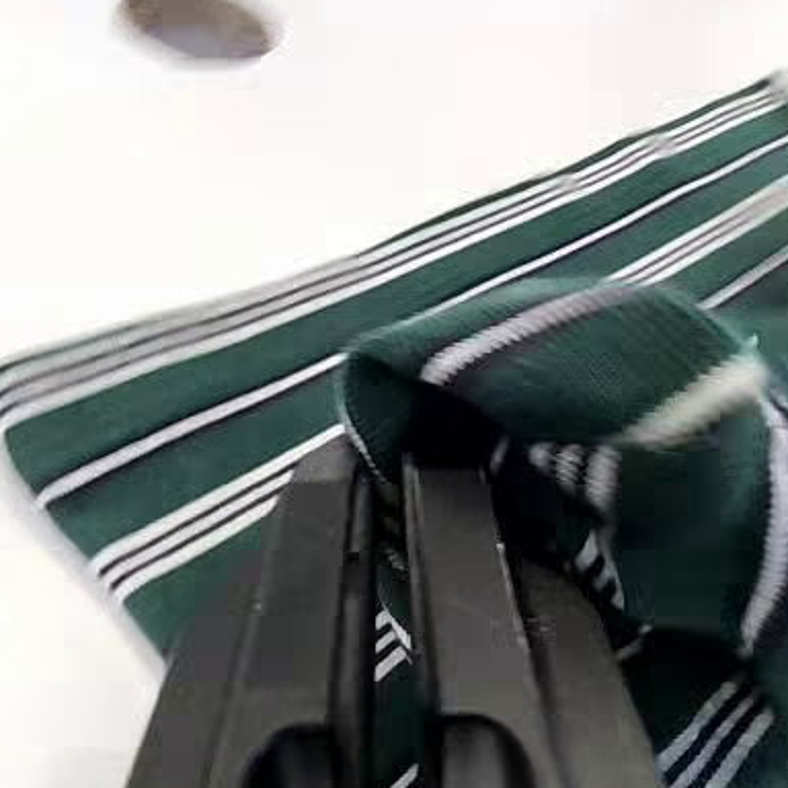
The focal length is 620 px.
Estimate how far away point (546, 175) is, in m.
0.233
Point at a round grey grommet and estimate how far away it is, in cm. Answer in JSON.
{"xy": [200, 21], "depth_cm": 24.5}
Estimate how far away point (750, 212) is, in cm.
24.1
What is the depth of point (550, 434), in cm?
7.1
